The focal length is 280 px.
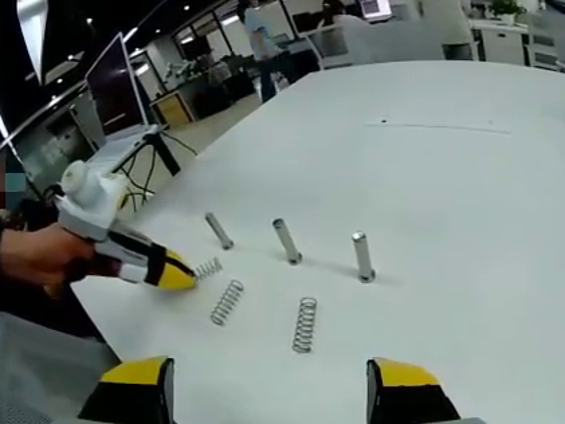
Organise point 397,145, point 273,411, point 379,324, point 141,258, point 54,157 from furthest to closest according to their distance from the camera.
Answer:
point 54,157, point 397,145, point 141,258, point 379,324, point 273,411

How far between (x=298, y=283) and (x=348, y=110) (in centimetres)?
49.1

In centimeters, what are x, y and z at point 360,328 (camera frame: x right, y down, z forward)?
(7.0, 10.0, 22.7)

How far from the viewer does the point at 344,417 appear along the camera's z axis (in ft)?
0.55

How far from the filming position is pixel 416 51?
41.81 inches

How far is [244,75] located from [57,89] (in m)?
3.84

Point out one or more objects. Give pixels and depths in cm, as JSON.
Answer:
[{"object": "pins", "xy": [286, 240], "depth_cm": 29.8}]

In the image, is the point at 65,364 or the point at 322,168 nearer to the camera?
the point at 65,364

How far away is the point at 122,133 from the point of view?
0.64 metres

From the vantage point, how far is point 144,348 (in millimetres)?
285

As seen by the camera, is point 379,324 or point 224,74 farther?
point 224,74

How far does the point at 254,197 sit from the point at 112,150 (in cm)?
43.0

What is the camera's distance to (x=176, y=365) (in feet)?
0.83

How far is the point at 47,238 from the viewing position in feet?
0.74

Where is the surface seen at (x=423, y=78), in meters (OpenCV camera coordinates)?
(0.413, -0.398, 0.693)

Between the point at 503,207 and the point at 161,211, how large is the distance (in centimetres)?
60.0

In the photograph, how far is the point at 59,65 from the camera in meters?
3.39

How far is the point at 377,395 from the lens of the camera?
7.1cm
